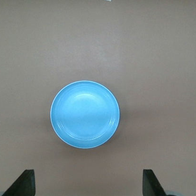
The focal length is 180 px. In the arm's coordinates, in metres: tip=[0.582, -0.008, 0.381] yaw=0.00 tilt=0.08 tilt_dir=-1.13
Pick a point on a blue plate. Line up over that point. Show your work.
Blue plate: pixel (85, 114)
Where the gripper would land: (93, 105)
Offset right in the image: about -0.024 m
Offset up in the image: about -0.026 m
Image right, in the arm's axes = (cos(yaw), sin(yaw)) = (cos(0.00), sin(0.00)) = (1.000, 0.000)
Image up, in the arm's axes = (-sin(yaw), cos(yaw)) = (0.000, 1.000)
Move = offset right * image right + offset up * image up = -0.024 * (1.000, 0.000) + (-0.026) * (0.000, 1.000) = (-0.024, -0.026) m
Goal = tip + move = (0.582, -0.008) + (-0.024, -0.026) = (0.558, -0.034) m
Distance to move = sqrt((-0.024)^2 + (-0.026)^2) = 0.035 m
Lined up before the move (within 0.02 m)? 0.035 >= 0.02, so no
